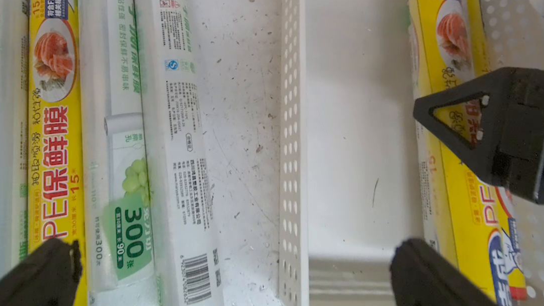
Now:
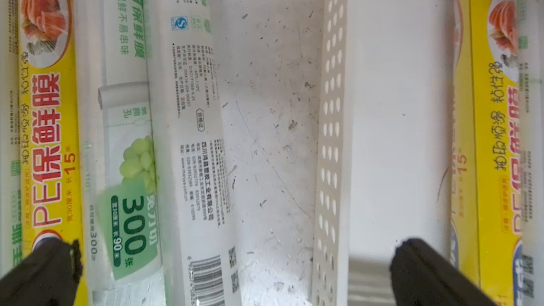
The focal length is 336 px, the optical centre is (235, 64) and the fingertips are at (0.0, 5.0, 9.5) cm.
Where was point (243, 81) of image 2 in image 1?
[218, 113]
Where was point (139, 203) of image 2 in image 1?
[138, 213]
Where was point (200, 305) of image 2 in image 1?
[191, 296]
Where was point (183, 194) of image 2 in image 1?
[175, 202]
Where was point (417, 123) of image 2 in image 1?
[352, 145]
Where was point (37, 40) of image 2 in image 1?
[49, 78]
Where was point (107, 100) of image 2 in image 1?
[112, 127]
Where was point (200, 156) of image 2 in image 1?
[189, 171]
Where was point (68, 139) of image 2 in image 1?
[73, 162]
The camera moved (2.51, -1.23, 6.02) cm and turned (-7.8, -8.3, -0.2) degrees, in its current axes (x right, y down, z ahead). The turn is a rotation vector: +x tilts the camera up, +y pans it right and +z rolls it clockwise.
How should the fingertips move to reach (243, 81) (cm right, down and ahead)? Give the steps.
Same point in image 1: (218, 113)
Lens distortion: small
Without the rotation = (218, 113) rotated by (7.8, 8.3, 0.2) degrees = (267, 67)
Shift in x = 267 - 243 = 24 px
Pixels from centre = 267 - 235 = 32 px
Depth = (focal length * move right - pixels from centre * move ahead) / shift = (336 * 2.51 - 32 * 6.02) / 24 = (843.36 - 192.64) / 24 = 650.72 / 24 = 27.1 cm
Right of the camera = (x - centre x) * depth / focal length = (243 - 235) * 27.1 / 336 = 0.6 cm
Down from the camera = (y - centre y) * depth / focal length = (81 - 64) * 27.1 / 336 = 1.4 cm
Offset = (right, down, depth) - fingertips = (0.6, 1.4, 27.1) - (0.0, 5.0, 9.5) = (0.6, -3.6, 17.6) cm
Between the fingers? no
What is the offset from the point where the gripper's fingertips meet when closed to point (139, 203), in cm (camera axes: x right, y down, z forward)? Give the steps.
Same point in image 1: (138, 213)
Lens distortion: small
Without the rotation = (138, 213) rotated by (7.8, 8.3, 0.2) degrees = (192, 157)
Shift in x = 192 - 139 = 53 px
Pixels from centre = 192 - 235 = -43 px
Depth = (focal length * move right - pixels from centre * move ahead) / shift = (336 * 2.51 - (-43) * 6.02) / 53 = (843.36 - (-258.86)) / 53 = 1102.22 / 53 = 20.8 cm
Right of the camera ≈ -5.9 cm
Down from the camera ≈ 8.0 cm
Offset = (right, down, depth) - fingertips = (-5.9, 8.0, 20.8) - (0.0, 5.0, 9.5) = (-5.9, 3.0, 11.3) cm
Between the fingers? no
